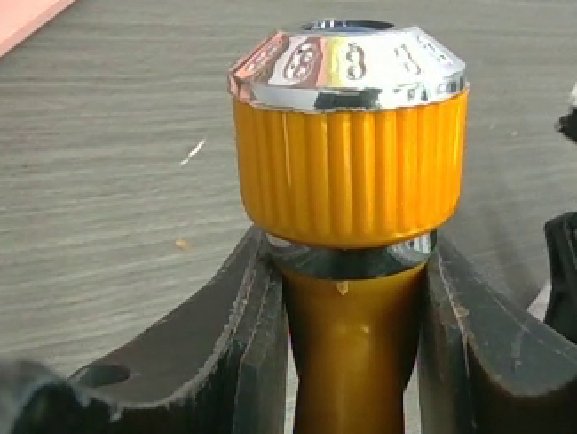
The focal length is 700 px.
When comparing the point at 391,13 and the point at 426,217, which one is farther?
the point at 391,13

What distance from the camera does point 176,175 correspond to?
40.1 centimetres

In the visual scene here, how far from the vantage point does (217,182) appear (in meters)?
0.408

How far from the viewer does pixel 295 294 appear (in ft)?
0.385

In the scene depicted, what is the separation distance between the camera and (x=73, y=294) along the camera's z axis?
1.165 ft

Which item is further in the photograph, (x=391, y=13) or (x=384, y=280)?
(x=391, y=13)

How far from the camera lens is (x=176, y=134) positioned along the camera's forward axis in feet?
1.346

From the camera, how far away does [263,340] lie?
0.100 meters

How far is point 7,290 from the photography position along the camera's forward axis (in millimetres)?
345

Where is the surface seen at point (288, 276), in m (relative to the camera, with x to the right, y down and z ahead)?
(0.000, 0.010, 0.118)

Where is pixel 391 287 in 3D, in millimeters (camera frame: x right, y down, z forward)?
(17, 11, 114)

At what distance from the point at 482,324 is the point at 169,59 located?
0.367m

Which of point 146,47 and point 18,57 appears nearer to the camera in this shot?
point 18,57

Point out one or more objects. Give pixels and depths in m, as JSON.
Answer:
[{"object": "orange tap", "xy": [352, 262], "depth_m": 0.111}]

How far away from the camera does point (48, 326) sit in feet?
1.135

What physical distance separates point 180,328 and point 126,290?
278mm

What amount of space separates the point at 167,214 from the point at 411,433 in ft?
0.590

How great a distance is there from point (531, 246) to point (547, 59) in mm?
188
